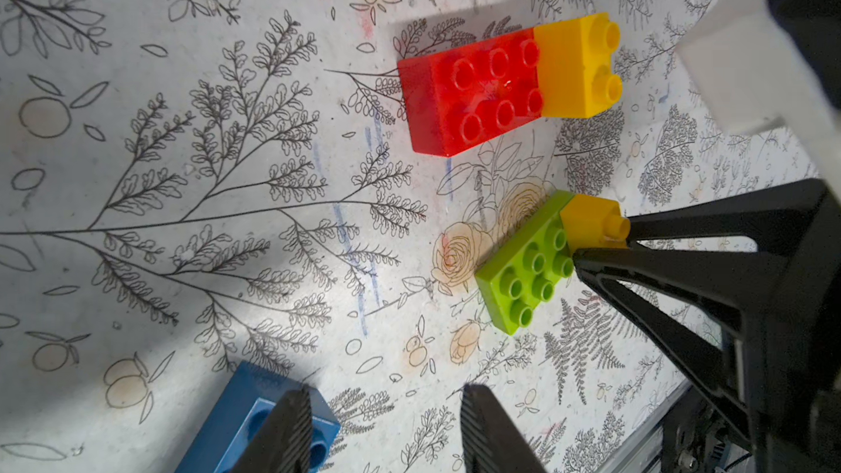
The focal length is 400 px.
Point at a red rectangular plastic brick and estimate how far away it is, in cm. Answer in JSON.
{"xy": [469, 90], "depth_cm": 13.2}
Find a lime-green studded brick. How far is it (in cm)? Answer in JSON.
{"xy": [528, 266], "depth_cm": 17.4}
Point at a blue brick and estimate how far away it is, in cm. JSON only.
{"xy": [254, 390], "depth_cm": 11.1}
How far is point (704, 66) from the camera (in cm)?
9.7
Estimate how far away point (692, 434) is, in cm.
31.8
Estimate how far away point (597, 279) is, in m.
0.175
